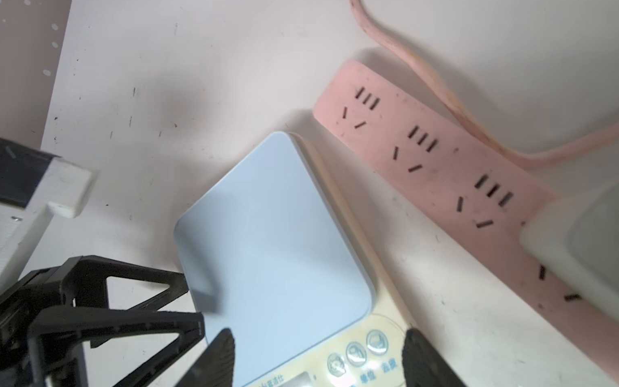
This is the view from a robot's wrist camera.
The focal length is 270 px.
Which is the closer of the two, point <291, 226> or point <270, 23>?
point <291, 226>
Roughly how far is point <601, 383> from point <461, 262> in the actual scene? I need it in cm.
7.4
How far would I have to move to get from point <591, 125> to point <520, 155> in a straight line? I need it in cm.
3.4
